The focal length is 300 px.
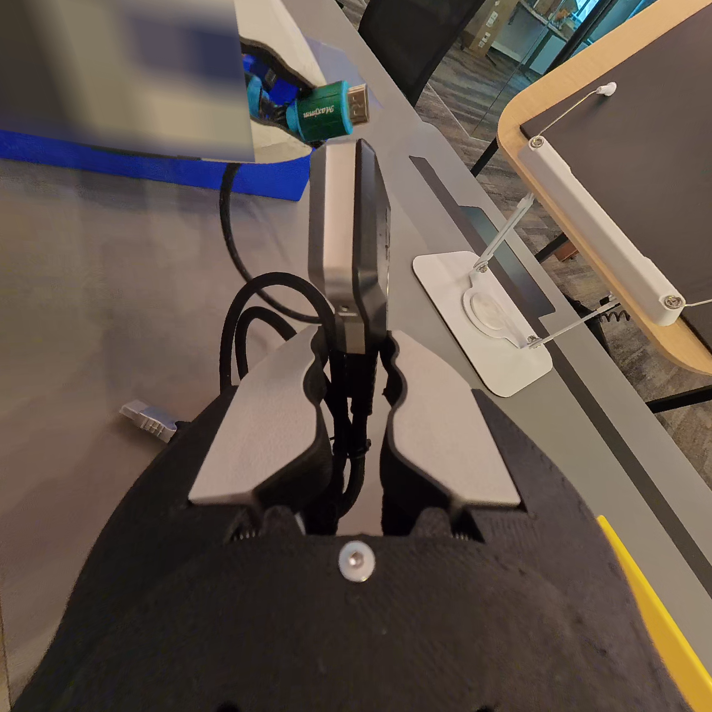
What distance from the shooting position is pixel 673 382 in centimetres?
231.2

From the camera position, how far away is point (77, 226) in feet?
0.82

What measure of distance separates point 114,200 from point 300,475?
0.34 metres

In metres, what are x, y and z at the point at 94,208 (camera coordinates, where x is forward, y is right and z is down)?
(0.264, -0.231, -0.130)

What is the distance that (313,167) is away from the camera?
0.08m

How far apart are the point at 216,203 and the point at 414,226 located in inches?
11.24

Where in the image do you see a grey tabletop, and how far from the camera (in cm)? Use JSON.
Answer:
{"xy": [96, 308], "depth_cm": 22.8}

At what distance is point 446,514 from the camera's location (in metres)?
0.06

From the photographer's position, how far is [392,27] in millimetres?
1026

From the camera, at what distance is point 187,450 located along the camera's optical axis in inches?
2.82

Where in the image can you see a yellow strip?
(655,624)

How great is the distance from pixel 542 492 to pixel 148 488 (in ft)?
0.28

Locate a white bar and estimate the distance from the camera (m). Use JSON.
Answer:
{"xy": [593, 239], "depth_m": 0.273}

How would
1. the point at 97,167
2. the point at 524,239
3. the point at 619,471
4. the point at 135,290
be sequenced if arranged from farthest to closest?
the point at 524,239 > the point at 619,471 > the point at 97,167 > the point at 135,290

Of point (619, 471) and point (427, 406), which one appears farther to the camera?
point (619, 471)

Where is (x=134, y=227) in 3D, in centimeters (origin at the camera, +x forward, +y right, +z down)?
(27.1, -20.1, -11.6)

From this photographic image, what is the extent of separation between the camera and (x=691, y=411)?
221.2 centimetres

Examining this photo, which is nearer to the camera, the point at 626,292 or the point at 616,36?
the point at 626,292

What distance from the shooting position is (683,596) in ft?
1.13

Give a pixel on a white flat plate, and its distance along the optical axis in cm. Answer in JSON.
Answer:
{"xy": [485, 319], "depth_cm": 41.4}

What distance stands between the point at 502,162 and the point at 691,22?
336.3 cm

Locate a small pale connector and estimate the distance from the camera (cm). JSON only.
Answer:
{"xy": [148, 419], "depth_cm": 19.6}
